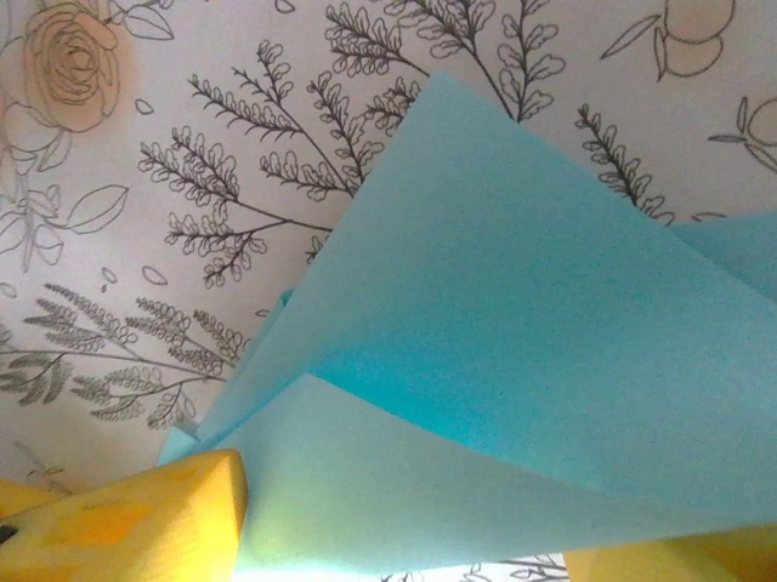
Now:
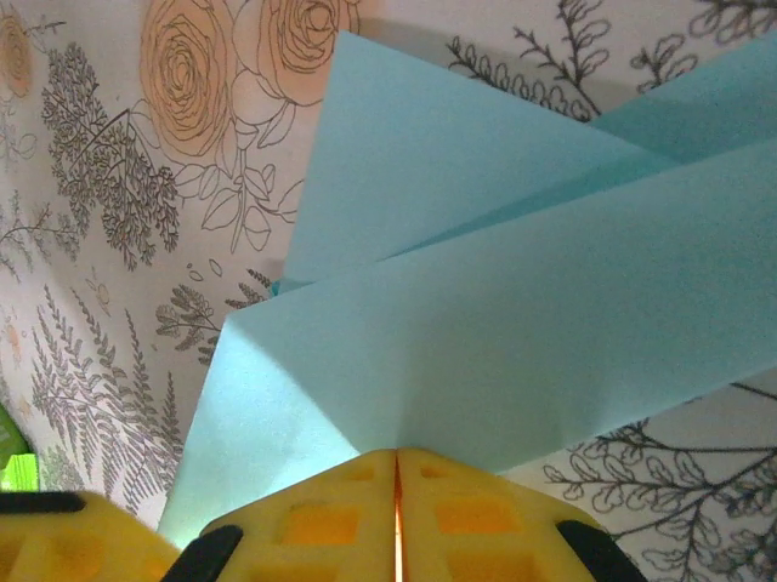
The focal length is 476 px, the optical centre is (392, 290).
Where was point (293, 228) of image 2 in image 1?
[84, 237]
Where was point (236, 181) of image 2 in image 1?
[19, 204]
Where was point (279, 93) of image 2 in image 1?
[53, 123]
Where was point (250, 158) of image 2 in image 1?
[32, 181]
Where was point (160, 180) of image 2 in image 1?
out of view
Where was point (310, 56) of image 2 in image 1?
[78, 90]
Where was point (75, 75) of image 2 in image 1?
out of view
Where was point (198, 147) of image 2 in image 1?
out of view
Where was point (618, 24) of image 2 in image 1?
[294, 65]
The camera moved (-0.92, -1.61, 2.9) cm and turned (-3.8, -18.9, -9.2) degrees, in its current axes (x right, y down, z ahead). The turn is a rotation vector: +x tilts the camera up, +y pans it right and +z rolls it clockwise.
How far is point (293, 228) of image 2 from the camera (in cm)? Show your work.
In image 1: (84, 237)
Lens distortion: small
Without the rotation = (84, 237) rotated by (3.8, 18.9, 9.2) degrees = (283, 183)
Disparity in y = 183 − 228 = -45 px
Pixels from centre = 183 − 290 = -107 px
Depth = (focal length × move down − pixels from centre × move ahead) ÷ disparity = (476 × (-1.61) − (-107) × 2.9) ÷ (-45) = (-766.36 − (-310.3)) ÷ (-45) = -456.06 ÷ (-45) = 10.1 cm
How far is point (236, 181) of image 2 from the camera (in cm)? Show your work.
In image 1: (19, 204)
Lens distortion: small
Without the rotation = (19, 204) rotated by (3.8, 18.9, 9.2) degrees = (239, 149)
Disparity in y = 149 − 181 = -32 px
Pixels from centre = 149 − 290 = -141 px
Depth = (focal length × move down − pixels from centre × move ahead) ÷ disparity = (476 × (-1.61) − (-141) × 2.9) ÷ (-32) = (-766.36 − (-408.9)) ÷ (-32) = -357.46 ÷ (-32) = 11.2 cm
